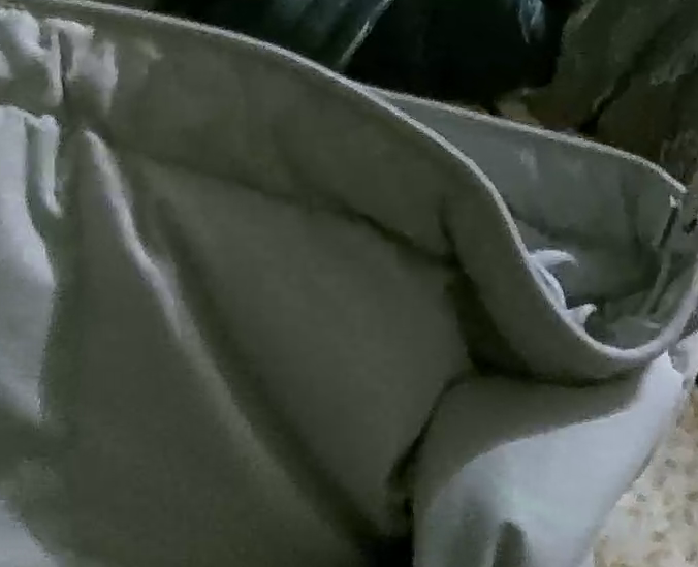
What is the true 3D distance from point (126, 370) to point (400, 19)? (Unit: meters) 0.769
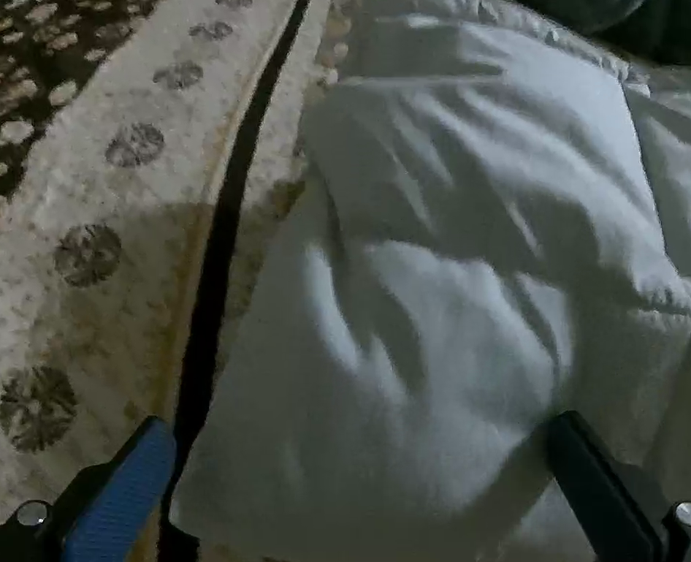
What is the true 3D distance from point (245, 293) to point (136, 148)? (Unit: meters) 0.159
